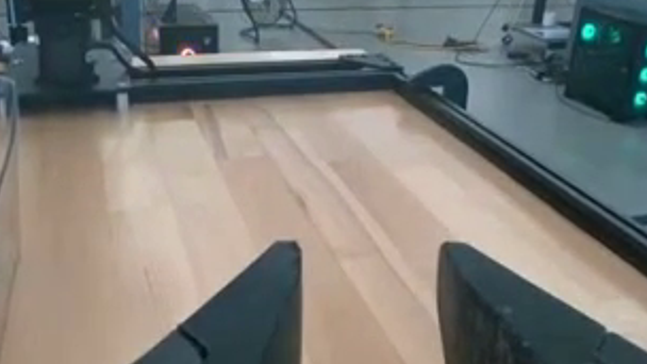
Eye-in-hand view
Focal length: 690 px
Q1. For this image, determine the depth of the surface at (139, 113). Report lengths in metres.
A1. Around 0.689 metres.

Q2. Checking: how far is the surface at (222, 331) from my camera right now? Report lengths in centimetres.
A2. Around 7.3 centimetres.

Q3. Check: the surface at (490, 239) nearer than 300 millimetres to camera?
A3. No.

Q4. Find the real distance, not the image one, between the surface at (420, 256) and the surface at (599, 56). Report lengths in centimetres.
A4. Around 346.2 centimetres.

